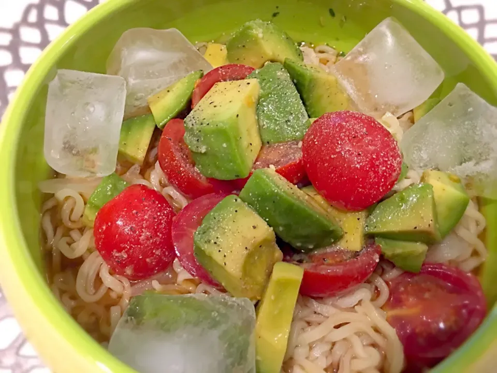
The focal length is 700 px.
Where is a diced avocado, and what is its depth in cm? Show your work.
Pixel: (237, 248)
Edges: (218, 203), (259, 299)
Span in pixels = sqrt((259 - 218)^2 + (299 - 203)^2) = 104 px
Actual span ≈ 2.6 cm
Depth = focal length * actual span / span in pixels = 700 * 2.6 / 104 = 17.5 cm
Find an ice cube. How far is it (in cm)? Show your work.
Pixel: (389, 71)
Edges: (332, 69), (442, 72)
Span in pixels = sqrt((442 - 332)^2 + (72 - 69)^2) = 110 px
Actual span ≈ 3.5 cm
Depth = focal length * actual span / span in pixels = 700 * 3.5 / 110 = 22.3 cm
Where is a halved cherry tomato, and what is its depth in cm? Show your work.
Pixel: (350, 159)
Edges: (314, 121), (384, 194)
Span in pixels = sqrt((384 - 314)^2 + (194 - 121)^2) = 101 px
Actual span ≈ 2.6 cm
Depth = focal length * actual span / span in pixels = 700 * 2.6 / 101 = 18.0 cm
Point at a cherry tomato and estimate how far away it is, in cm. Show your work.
Pixel: (434, 311)
Edges: (404, 351), (466, 273)
Span in pixels = sqrt((466 - 404)^2 + (351 - 273)^2) = 100 px
Actual span ≈ 2.6 cm
Depth = focal length * actual span / span in pixels = 700 * 2.6 / 100 = 18.2 cm
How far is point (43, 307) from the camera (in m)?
0.162
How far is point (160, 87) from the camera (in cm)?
21.5
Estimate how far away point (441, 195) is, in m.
0.186
